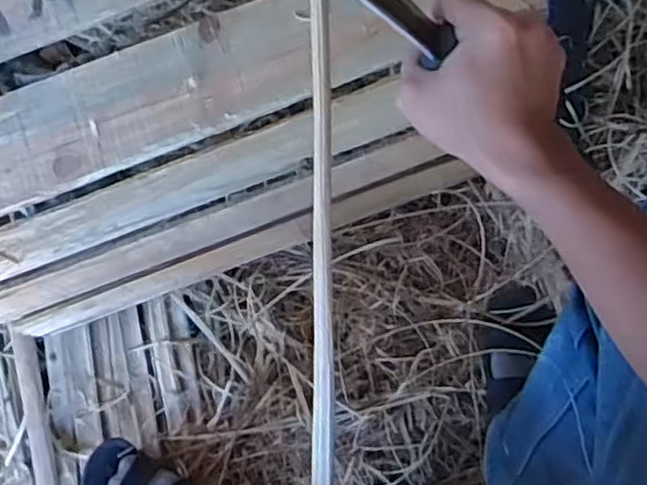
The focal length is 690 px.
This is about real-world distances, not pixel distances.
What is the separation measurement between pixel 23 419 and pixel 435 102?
2.178ft

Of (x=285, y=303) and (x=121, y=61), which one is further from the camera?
(x=285, y=303)

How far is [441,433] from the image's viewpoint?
0.786 meters

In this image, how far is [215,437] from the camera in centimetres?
81.4

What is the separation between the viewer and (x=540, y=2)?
0.505 meters

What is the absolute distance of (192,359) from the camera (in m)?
0.845

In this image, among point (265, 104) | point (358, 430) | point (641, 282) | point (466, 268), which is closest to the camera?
point (641, 282)

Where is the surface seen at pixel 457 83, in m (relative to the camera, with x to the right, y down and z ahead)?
(0.076, -0.091, 0.394)

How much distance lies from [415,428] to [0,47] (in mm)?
567

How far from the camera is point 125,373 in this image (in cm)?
85.3

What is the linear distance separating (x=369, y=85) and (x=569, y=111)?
0.352 m

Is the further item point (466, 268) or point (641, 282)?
point (466, 268)

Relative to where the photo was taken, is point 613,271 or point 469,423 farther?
point 469,423

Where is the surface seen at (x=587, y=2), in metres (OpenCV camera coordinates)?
(0.329, -0.298, 0.860)

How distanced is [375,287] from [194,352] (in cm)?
23.9

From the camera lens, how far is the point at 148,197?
0.560 m

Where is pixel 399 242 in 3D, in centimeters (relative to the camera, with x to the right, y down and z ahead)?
(9.3, 0.0, 83.7)

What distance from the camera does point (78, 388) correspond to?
849mm

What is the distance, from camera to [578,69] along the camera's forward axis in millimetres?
811

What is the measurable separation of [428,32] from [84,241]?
35.6 centimetres

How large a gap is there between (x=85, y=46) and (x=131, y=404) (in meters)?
0.505

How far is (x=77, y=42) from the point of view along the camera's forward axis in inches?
38.41

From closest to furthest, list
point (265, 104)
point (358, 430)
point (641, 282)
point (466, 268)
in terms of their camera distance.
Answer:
point (641, 282) < point (265, 104) < point (358, 430) < point (466, 268)
